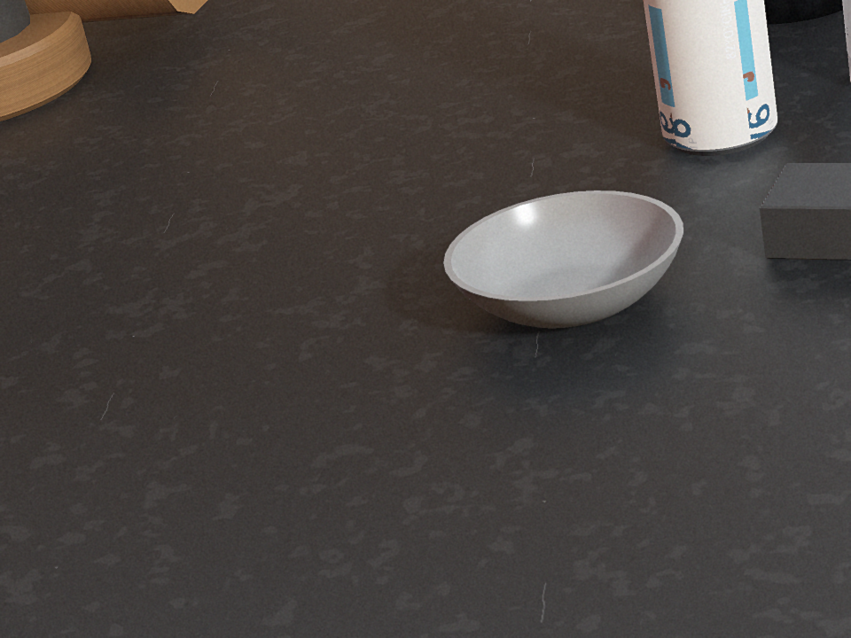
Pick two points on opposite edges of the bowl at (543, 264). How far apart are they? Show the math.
Actual size: about 9.1 cm
Edges: (454, 282), (680, 237)
Apparent size = sqrt((680 - 454)^2 + (282 - 237)^2) = 230 px
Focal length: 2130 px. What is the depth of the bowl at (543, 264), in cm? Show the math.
Distance = focal length * actual size / apparent size = 2130 * 9.1 / 230 = 84.3 cm
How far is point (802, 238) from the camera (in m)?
0.855
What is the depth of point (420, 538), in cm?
72.9
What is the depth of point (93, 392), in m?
0.871
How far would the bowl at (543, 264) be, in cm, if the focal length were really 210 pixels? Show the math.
Distance = focal length * actual size / apparent size = 210 * 9.1 / 230 = 8.3 cm
